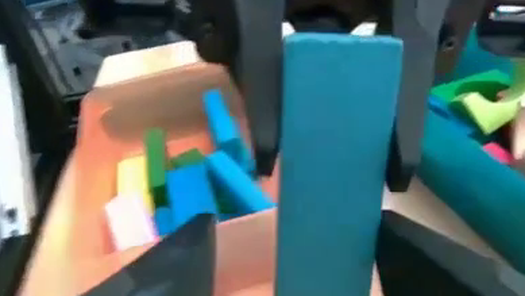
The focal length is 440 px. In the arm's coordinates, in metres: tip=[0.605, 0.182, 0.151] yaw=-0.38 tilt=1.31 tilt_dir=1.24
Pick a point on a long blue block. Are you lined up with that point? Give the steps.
Long blue block: pixel (328, 179)
Going straight down, the gripper lands at: (292, 237)
Gap right in the picture ≈ 0.010 m
Gap up in the picture ≈ 0.002 m
Picture right, in the arm's axes = (cos(yaw), sin(yaw)) = (cos(-0.38), sin(-0.38)) = (0.929, -0.371)
Picture up, in the arm's axes = (-sin(yaw), cos(yaw)) = (0.371, 0.929)
Move = gap right * picture right + gap up * picture up = 0.010 * (0.929, -0.371) + 0.002 * (0.371, 0.929) = (0.010, -0.002) m
Target = tip + move = (0.605, 0.182) + (0.010, -0.002) = (0.615, 0.180) m
Distance to move = sqrt(0.010^2 + (-0.002)^2) = 0.010 m
Lined up (within 0.02 m)? 0.010 < 0.02, so yes
